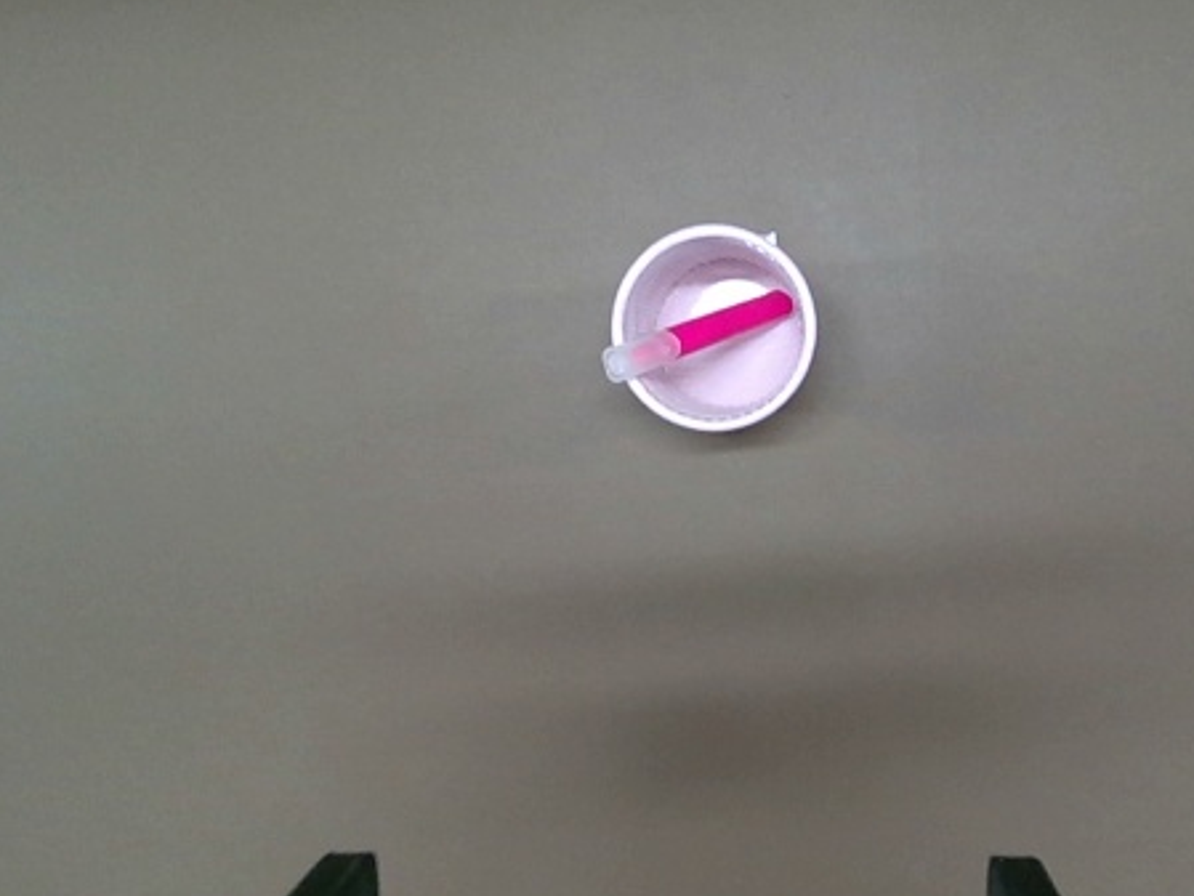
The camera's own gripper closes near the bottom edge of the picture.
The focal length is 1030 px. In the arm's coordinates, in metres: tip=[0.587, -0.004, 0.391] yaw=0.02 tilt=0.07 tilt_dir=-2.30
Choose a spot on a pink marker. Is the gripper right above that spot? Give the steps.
Pink marker: at (658, 346)
Where the gripper would land: (768, 505)
Error right in the picture ≈ -0.043 m
Error up in the picture ≈ 0.086 m
Picture right, in the arm's axes = (cos(yaw), sin(yaw)) = (cos(0.02), sin(0.02)) = (1.000, 0.020)
Picture up, in the arm's axes = (-sin(yaw), cos(yaw)) = (-0.020, 1.000)
Move = error right · picture right + error up · picture up = -0.043 · (1.000, 0.020) + 0.086 · (-0.020, 1.000) = (-0.045, 0.085) m
New position = tip + move = (0.587, -0.004) + (-0.045, 0.085) = (0.542, 0.081) m
Distance to move = √((-0.045)² + 0.085²) = 0.096 m
Lined up (within 0.02 m)? 0.096 ≥ 0.02, so no
